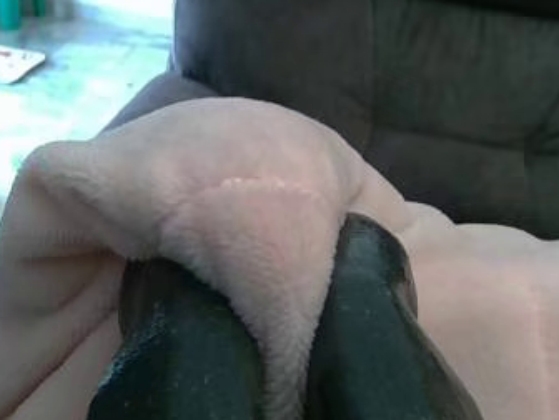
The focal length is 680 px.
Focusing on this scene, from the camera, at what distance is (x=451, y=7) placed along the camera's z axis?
95.6cm

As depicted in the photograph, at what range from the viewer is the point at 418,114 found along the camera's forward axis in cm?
95.0

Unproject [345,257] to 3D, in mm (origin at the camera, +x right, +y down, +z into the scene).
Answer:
(7, 5, 73)

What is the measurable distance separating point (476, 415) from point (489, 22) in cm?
97.8

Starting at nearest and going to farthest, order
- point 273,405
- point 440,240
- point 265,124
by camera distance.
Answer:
point 273,405, point 265,124, point 440,240

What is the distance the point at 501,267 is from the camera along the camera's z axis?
11.1 centimetres

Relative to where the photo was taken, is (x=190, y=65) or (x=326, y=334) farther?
(x=190, y=65)

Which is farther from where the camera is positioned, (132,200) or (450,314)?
(450,314)

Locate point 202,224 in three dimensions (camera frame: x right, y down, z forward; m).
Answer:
(-0.008, 0.001, 0.067)

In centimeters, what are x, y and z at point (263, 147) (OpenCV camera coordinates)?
(-0.2, -0.7, 7.9)

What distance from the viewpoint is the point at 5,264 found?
105 millimetres

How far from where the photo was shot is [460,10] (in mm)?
957

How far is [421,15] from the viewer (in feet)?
3.11

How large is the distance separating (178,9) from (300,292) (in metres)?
0.96

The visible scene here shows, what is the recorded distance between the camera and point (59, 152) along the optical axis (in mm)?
88

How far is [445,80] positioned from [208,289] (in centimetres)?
93.1

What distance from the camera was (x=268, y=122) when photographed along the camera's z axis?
0.278ft

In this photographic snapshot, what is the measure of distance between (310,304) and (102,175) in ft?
0.10

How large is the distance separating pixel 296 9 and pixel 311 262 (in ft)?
2.97

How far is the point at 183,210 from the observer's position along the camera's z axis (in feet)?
0.23

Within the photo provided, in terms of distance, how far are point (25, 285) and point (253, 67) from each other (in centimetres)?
84.9

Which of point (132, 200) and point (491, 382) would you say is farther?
point (491, 382)

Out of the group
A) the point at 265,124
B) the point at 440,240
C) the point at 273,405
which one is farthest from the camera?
the point at 440,240
